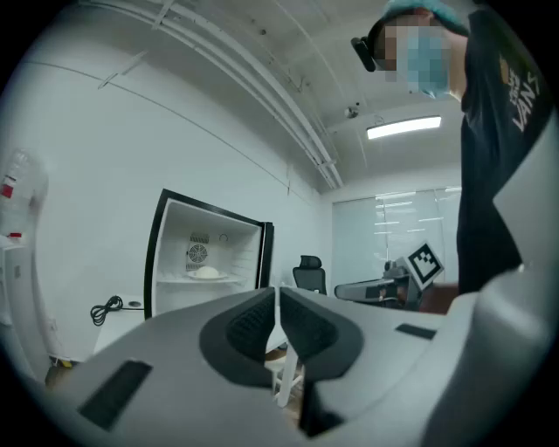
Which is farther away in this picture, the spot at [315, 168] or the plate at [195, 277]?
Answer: spot at [315, 168]
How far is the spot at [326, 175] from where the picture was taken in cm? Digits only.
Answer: 248
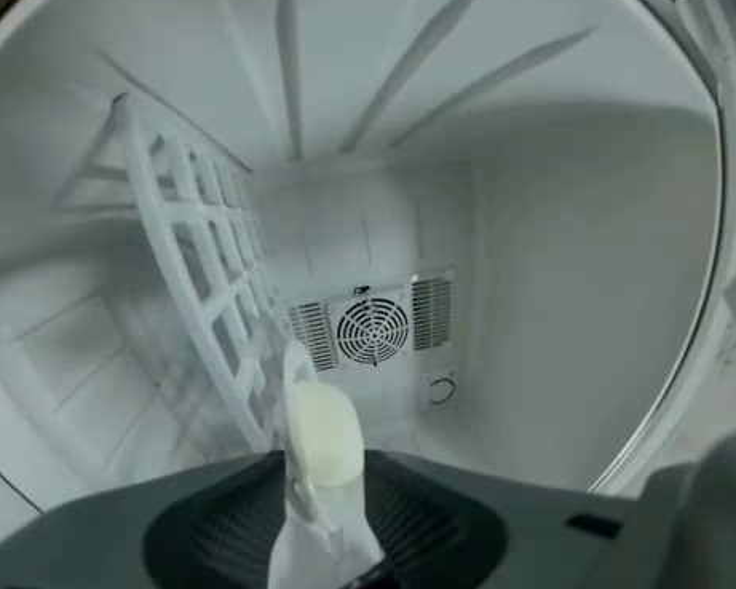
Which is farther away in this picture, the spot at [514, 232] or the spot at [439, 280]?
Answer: spot at [439, 280]
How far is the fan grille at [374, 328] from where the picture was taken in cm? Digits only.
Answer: 26
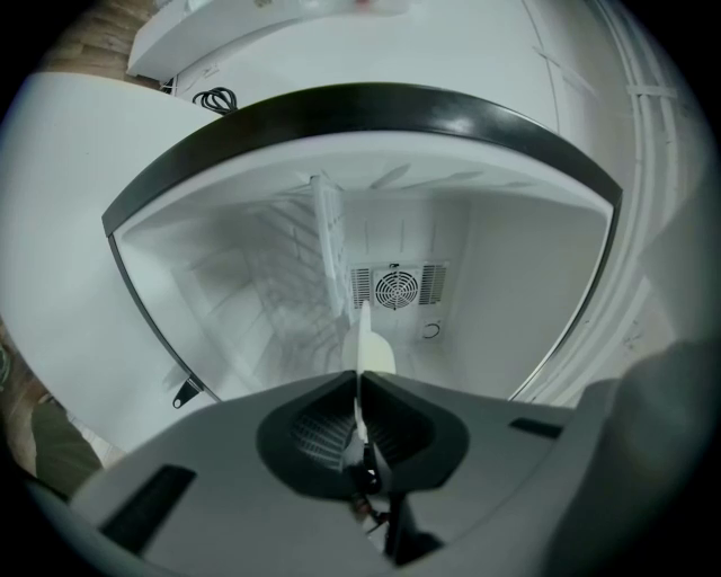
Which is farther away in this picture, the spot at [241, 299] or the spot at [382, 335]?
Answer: spot at [382, 335]
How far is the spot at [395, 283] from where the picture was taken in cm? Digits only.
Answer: 30
